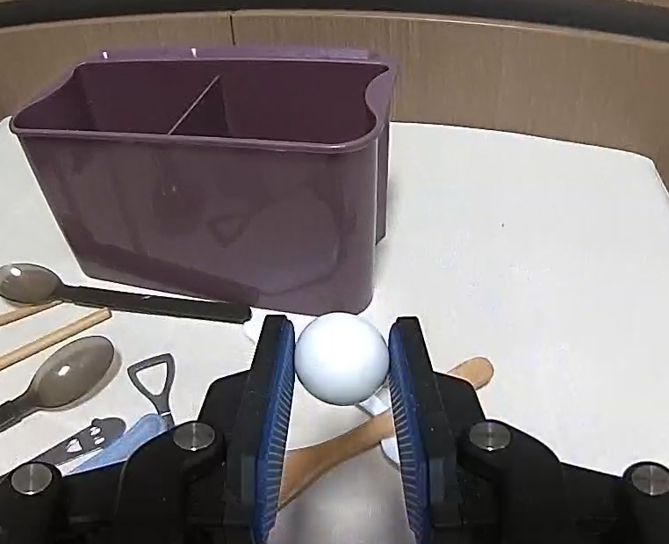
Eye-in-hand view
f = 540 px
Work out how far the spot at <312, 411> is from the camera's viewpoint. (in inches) 9.3 inches
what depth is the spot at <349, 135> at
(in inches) 10.9 inches
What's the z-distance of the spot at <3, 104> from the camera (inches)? 18.5 inches
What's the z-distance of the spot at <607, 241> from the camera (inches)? 11.7 inches
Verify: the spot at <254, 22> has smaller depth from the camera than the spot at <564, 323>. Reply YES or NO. NO
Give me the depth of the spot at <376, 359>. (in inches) 4.8 inches
